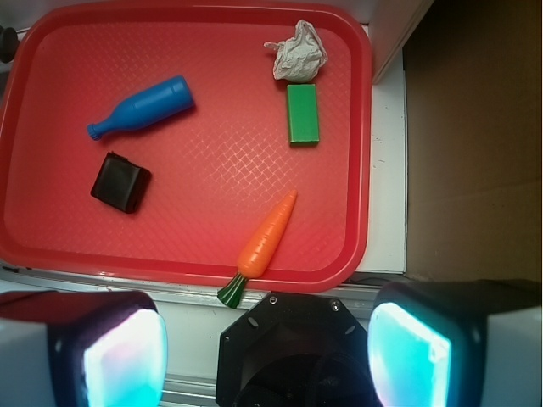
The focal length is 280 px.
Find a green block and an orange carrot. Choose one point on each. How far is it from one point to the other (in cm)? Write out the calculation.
Green block: pixel (304, 113), depth ≈ 28.8 cm
Orange carrot: pixel (262, 242), depth ≈ 27.3 cm
Gap across the image ≈ 13.9 cm
Depth gap = 28.8 − 27.3 = 1.5 cm
Straight-line distance = √(gap across the image² + depth gap²) = √(13.9² + 1.5²) = 14.0 cm
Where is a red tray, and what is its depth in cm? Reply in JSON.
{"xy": [211, 246], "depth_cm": 29.3}
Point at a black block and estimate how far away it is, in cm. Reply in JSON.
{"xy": [121, 181], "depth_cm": 27.5}
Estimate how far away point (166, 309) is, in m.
0.289
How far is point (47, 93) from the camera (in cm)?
31.3
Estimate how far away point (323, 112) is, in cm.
30.0
